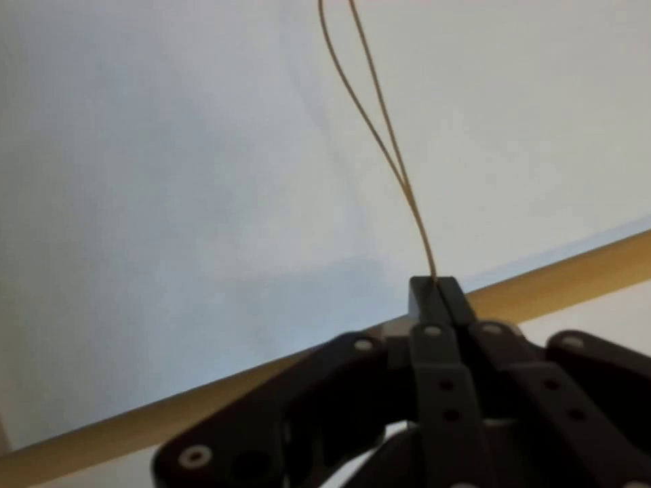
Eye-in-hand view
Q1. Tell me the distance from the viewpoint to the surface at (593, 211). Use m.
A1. 0.210 m

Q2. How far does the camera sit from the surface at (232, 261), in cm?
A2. 21.9 cm

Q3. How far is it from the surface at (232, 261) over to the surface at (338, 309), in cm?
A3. 5.1 cm

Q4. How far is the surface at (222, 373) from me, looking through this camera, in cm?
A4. 22.1 cm

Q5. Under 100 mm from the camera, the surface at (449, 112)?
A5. no

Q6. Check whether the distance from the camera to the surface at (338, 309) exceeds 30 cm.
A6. no

